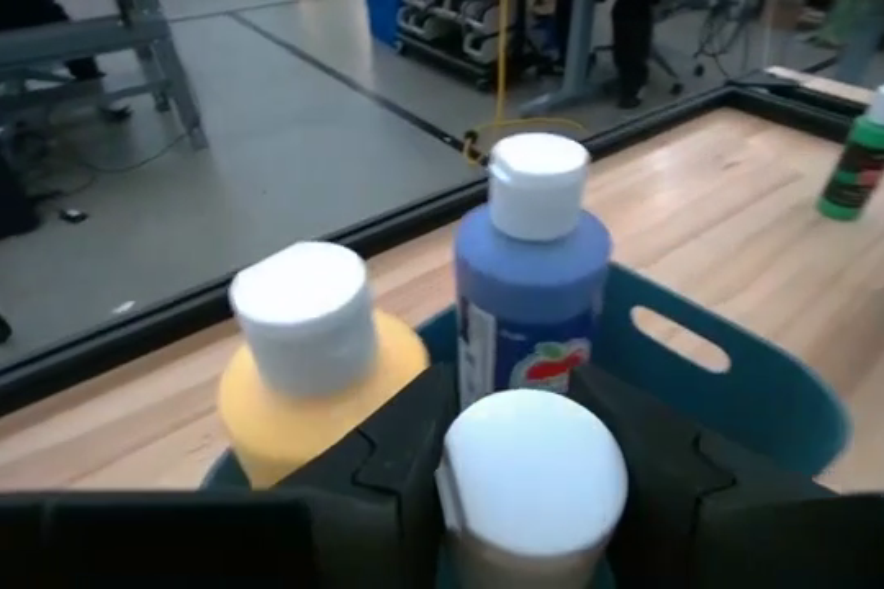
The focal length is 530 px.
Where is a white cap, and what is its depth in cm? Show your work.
Location: (539, 161)
Endpoints: (538, 133), (538, 239)
Size in the image = 239 - 133 = 106 px
True size ≈ 3.1 cm
Distance = focal length × true size / size in the image = 530 × 3.1 / 106 = 15.5 cm
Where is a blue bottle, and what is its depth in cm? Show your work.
Location: (532, 244)
Endpoints: (455, 271), (607, 266)
Size in the image = √((607 - 455)² + (271 - 266)²) = 152 px
True size ≈ 4.5 cm
Distance = focal length × true size / size in the image = 530 × 4.5 / 152 = 15.7 cm
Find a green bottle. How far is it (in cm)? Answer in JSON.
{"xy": [878, 136], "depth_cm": 38.2}
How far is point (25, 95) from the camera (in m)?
2.172
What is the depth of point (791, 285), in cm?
36.5
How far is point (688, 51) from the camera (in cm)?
317.2
